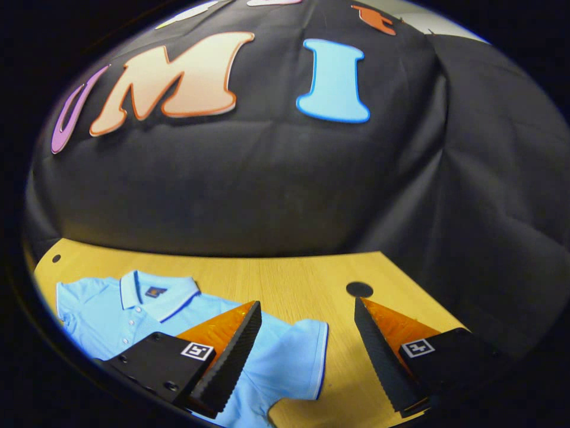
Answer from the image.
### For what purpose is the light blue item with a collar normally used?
Wearing as clothing

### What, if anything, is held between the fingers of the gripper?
Nothing

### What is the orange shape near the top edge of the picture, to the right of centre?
A decorative letter

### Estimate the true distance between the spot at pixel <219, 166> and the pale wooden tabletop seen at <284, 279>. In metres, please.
0.271

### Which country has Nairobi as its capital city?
Nairobi is the capital city of Kenya.

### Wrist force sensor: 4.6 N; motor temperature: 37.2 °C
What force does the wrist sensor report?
4.6 N

